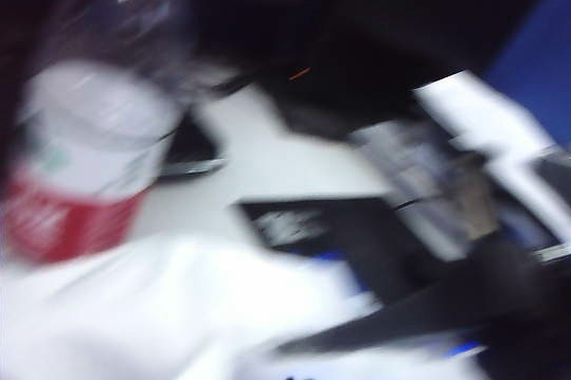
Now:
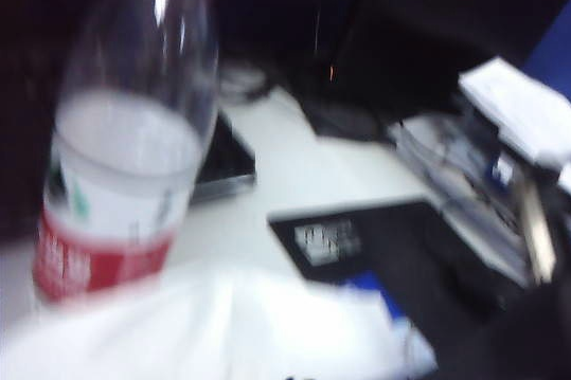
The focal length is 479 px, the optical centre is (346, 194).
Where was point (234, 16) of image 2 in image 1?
[212, 16]
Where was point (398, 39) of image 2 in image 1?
[366, 45]
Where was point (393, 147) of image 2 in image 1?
[358, 148]
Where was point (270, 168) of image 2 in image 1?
[239, 156]
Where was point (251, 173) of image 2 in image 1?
[220, 158]
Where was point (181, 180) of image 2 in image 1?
[153, 143]
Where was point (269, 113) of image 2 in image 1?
[242, 107]
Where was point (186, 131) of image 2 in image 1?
[160, 100]
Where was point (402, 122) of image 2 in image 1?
[367, 125]
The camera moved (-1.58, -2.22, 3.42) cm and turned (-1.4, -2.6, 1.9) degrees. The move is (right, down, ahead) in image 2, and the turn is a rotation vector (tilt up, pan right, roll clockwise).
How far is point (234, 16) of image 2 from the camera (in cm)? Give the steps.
Same point in image 1: (212, 16)
Lens distortion: small
Corrected for the turn = (212, 16) rotated by (1.4, 2.6, -1.9) degrees = (228, 9)
Parallax in y = 9 - 16 = -7 px, too small to triangulate
Depth by eye: about 59.0 cm
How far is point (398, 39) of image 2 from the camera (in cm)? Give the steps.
Same point in image 1: (366, 45)
Lens distortion: small
Corrected for the turn = (366, 45) rotated by (1.4, 2.6, -1.9) degrees = (383, 31)
Parallax in x = 383 - 398 = -15 px
Pixels from centre = 383 - 346 = 37 px
Depth = (focal length * move right - pixels from centre * move ahead) / parallax = (479 * (-1.58) - 37 * 3.42) / (-15) = (-756.82 - 126.54) / (-15) = -883.36 / (-15) = 58.9 cm
